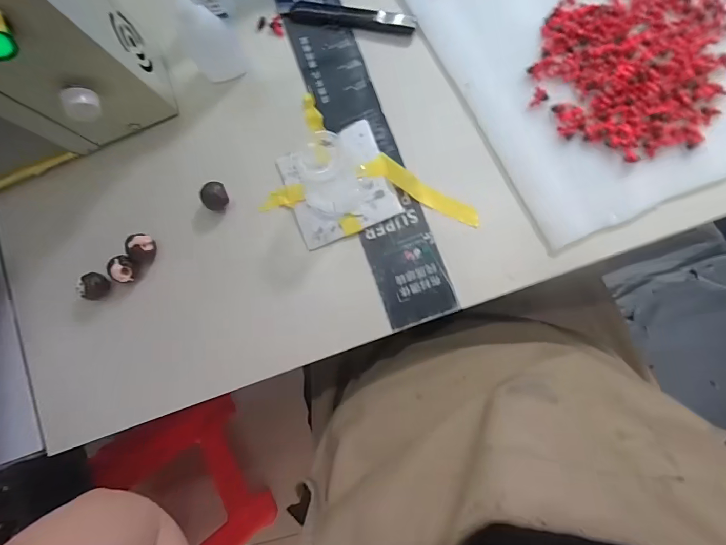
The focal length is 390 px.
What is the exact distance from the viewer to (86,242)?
1.285 feet

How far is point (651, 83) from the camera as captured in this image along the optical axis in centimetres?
31.1

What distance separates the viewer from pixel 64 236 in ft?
1.31

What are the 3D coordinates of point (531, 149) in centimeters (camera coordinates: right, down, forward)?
(14.0, -10.2, 32.7)

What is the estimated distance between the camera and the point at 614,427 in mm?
204

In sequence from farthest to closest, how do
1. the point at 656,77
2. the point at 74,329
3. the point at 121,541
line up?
the point at 74,329, the point at 656,77, the point at 121,541

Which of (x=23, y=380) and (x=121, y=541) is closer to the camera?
(x=121, y=541)

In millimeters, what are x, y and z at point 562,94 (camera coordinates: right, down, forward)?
(165, -147, 324)

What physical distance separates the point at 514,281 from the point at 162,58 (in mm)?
399

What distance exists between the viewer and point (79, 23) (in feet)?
0.89

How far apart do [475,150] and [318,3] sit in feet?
0.68

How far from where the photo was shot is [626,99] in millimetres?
313

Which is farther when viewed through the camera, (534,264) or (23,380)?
(23,380)

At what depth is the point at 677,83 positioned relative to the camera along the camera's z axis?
30.9 cm

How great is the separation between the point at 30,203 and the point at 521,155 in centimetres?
48.5

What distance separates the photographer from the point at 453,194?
33.7cm

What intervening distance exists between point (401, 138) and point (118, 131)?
27.3cm

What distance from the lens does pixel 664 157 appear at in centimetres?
30.8

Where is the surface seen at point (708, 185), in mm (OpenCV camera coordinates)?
(273, -69, 310)

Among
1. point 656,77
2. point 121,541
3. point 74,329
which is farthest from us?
point 74,329

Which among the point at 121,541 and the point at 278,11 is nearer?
the point at 121,541

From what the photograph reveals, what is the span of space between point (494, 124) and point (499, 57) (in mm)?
61

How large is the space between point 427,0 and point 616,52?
0.543 feet
